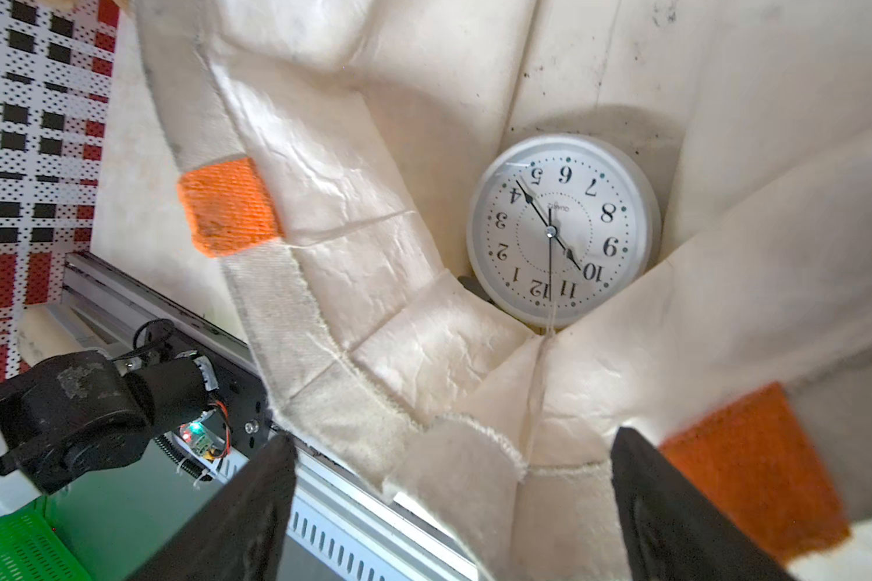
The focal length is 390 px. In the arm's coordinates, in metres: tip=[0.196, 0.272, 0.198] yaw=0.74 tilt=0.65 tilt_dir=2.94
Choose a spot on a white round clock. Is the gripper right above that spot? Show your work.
White round clock: pixel (562, 231)
Spot straight below the gripper: (539, 356)
Gap right in the picture ≈ 0.008 m
Gap up in the picture ≈ 0.062 m
Picture right, in the arm's axes = (cos(yaw), sin(yaw)) = (cos(0.74), sin(0.74)) = (0.738, 0.674)
Picture up, in the arm's axes = (-sin(yaw), cos(yaw)) = (-0.674, 0.738)
Move = gap right × picture right + gap up × picture up = 0.008 × (0.738, 0.674) + 0.062 × (-0.674, 0.738) = (-0.036, 0.051) m
Target = tip + move = (0.196, 0.272) + (-0.036, 0.051) = (0.160, 0.323) m
Length of the move = √((-0.036)² + 0.051²) = 0.062 m
Lined up (within 0.02 m)? 0.062 ≥ 0.02, so no
